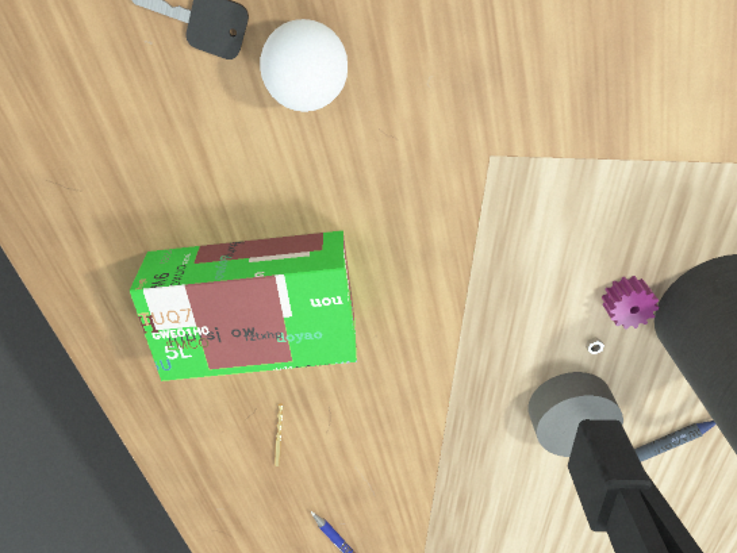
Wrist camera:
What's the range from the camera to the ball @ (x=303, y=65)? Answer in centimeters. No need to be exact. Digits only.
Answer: 30
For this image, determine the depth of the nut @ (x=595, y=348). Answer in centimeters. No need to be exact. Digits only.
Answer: 45
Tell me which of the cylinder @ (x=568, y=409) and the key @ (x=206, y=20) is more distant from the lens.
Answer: cylinder
